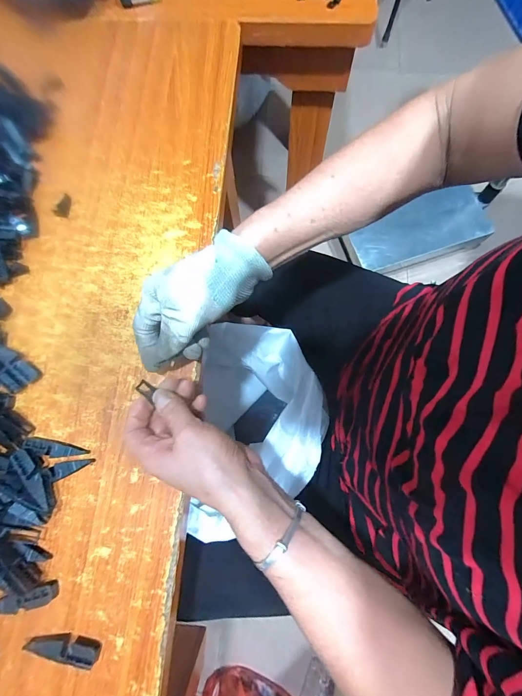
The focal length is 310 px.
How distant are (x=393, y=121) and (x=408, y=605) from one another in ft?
1.26

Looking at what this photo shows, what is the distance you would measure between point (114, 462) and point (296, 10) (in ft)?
2.19

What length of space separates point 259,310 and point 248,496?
0.32 m

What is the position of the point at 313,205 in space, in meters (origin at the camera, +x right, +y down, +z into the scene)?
(0.044, -0.119, 0.261)

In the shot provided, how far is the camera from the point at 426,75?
1277 millimetres

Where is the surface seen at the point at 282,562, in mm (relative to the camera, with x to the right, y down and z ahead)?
(15, 152, 221)

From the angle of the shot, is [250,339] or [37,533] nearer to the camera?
[37,533]

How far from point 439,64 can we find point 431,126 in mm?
1558

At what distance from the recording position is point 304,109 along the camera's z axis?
2.030 ft

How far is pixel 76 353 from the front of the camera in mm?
357

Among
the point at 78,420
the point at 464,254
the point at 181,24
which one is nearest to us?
the point at 78,420

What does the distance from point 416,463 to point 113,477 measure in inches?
11.40

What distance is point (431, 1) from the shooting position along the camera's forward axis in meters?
1.25

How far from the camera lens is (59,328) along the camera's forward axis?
1.195 ft

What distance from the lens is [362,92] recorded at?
1.30m

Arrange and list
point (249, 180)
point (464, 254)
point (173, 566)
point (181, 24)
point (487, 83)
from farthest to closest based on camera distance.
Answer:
point (249, 180), point (464, 254), point (181, 24), point (173, 566), point (487, 83)

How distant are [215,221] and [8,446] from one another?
13.17 inches

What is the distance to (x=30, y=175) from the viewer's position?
0.40 m

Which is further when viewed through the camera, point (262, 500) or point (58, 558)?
point (58, 558)

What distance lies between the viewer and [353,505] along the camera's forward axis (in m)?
0.38

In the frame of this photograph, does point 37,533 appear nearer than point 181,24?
Yes

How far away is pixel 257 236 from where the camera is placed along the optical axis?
0.25 m

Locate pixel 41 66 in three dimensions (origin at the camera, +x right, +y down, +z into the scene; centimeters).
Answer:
(-31.2, -40.1, 44.4)
